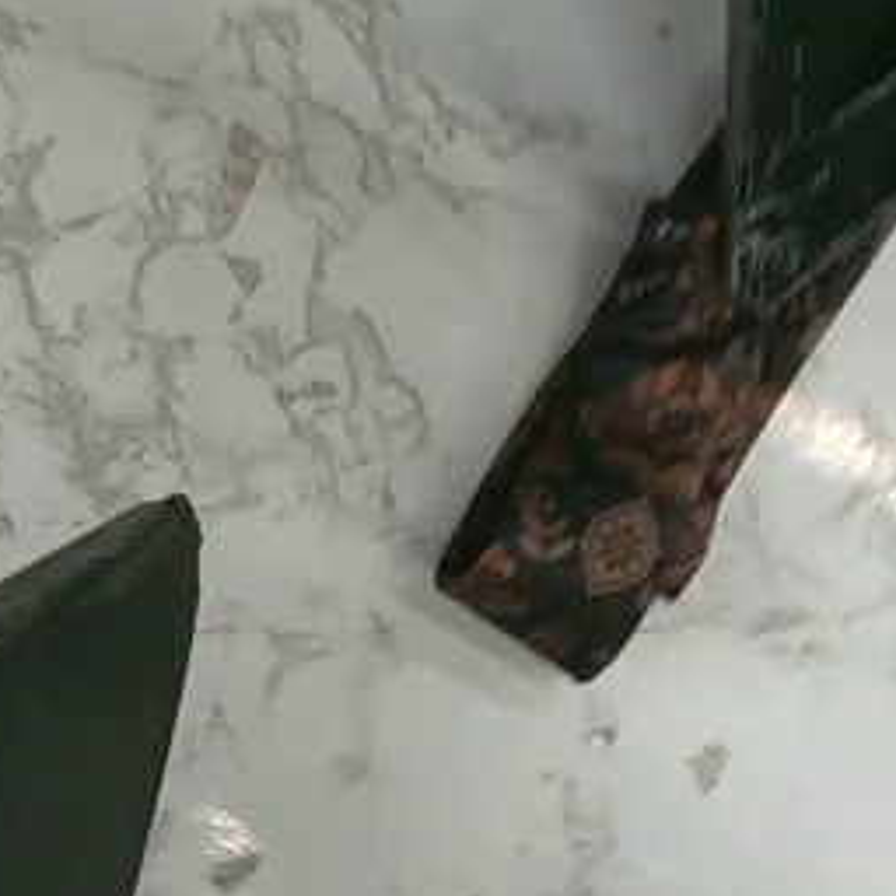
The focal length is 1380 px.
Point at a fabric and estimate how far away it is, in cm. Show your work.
Pixel: (589, 519)
Edges: (564, 360), (741, 467)
Size in the image = √((741 - 564)² + (467 - 360)²) = 207 px
Actual size ≈ 4.5 cm
Depth = focal length · actual size / size in the image = 1380 · 4.5 / 207 = 30.0 cm
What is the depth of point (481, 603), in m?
0.285
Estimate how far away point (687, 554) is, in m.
0.292
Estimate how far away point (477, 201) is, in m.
0.315
